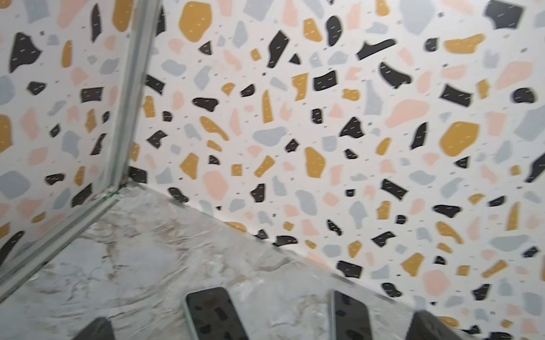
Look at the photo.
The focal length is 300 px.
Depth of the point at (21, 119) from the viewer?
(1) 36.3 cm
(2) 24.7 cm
1
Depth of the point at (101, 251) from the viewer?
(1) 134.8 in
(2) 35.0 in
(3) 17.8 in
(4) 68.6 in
3
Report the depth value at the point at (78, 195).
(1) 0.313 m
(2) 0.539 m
2
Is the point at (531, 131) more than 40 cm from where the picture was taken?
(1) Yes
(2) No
1
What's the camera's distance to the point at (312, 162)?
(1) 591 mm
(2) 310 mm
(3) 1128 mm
1
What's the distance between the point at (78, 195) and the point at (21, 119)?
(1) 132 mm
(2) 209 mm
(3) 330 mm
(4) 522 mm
2
